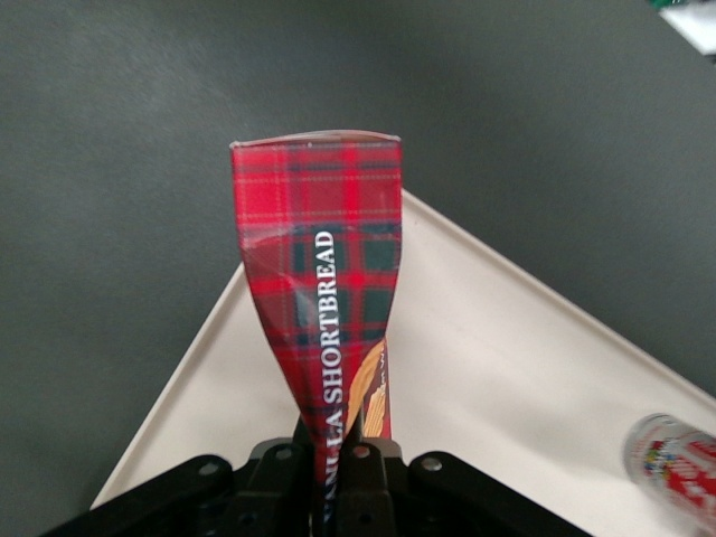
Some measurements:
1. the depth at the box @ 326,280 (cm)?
9.9 cm from the camera.
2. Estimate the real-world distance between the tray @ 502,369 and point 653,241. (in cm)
Roughly 13.4 cm.
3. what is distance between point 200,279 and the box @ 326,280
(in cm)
~16.5 cm
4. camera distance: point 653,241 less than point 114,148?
No
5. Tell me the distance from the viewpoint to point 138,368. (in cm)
24.1 cm.
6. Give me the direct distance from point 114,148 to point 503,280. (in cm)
Around 23.3 cm, point to point.
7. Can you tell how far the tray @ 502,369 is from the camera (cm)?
Looks like 26.9 cm.
